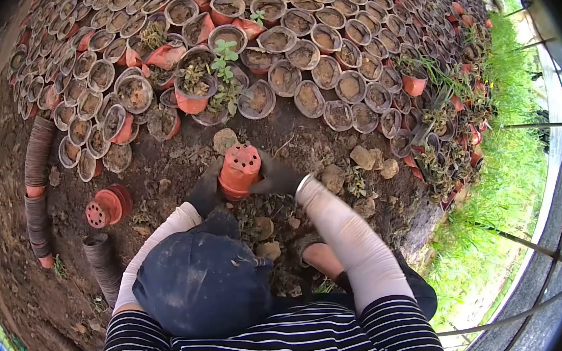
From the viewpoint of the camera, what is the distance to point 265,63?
49.8 centimetres

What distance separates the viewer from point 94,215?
13.82 inches

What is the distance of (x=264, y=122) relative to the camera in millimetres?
573

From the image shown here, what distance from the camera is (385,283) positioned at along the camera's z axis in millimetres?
251

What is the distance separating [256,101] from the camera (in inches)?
20.33

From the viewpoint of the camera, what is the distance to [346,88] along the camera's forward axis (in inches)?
22.61

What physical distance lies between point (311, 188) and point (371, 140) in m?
0.386

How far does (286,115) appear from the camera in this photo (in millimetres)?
581

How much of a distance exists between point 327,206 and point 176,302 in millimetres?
296

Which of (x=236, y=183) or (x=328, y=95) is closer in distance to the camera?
(x=236, y=183)

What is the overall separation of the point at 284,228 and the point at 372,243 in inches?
13.26

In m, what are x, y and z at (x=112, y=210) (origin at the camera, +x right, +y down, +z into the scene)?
(-0.424, 0.086, 0.393)

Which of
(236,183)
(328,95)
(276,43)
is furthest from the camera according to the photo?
(328,95)

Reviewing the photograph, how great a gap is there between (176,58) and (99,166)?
387mm

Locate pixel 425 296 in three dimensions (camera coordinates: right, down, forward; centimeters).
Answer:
(33.2, 26.7, 32.6)

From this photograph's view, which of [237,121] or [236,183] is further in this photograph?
[237,121]

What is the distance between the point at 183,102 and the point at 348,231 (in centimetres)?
43.6

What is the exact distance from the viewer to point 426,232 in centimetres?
82.8

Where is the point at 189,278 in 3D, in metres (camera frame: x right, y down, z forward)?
(-0.082, 0.092, 0.157)

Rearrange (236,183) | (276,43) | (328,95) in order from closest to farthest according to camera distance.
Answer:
1. (236,183)
2. (276,43)
3. (328,95)

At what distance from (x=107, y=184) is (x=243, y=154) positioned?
46.7 centimetres

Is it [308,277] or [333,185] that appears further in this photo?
[308,277]

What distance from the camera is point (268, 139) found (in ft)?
1.901
